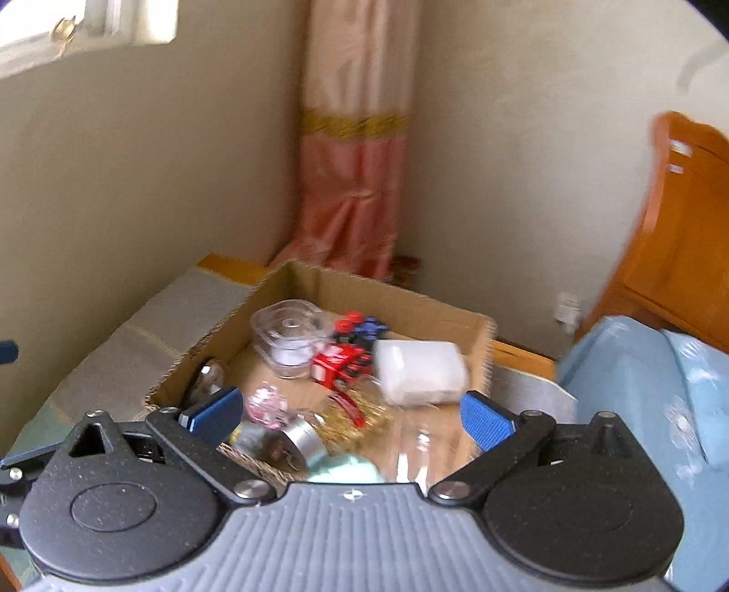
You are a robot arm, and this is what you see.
**Question:** In this image, which is closer: point <560, 198> or point <166, 218>?
**Answer:** point <166, 218>

**Question:** What's the distance from my viewpoint to point <302, 250>?
**Answer:** approximately 83.2 cm

**Question:** I want to know how far point <337, 381> is from point <140, 264>.
**Answer:** approximately 37.9 cm

**Question:** how much deeper in the frame is point <140, 264> than point <337, 381>
**Answer:** approximately 13.5 cm

**Question:** What depth would a depth sensor at the camera report for point <193, 440>?
**Answer:** approximately 7.3 cm

